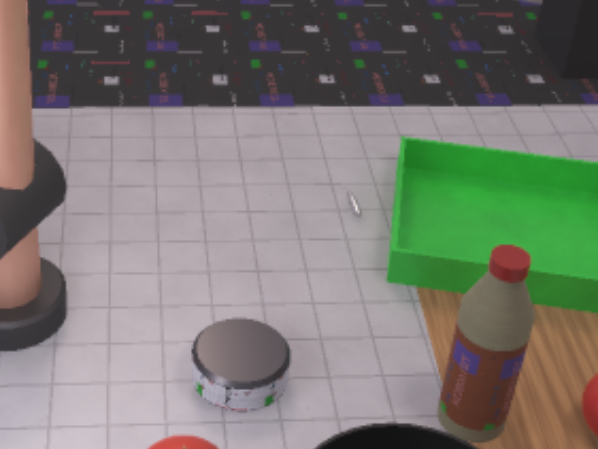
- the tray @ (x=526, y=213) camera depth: 118.3 centimetres
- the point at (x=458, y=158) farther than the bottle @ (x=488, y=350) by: 35.6 centimetres
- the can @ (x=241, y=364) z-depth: 92.4 centimetres
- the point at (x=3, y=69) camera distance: 80.8 centimetres
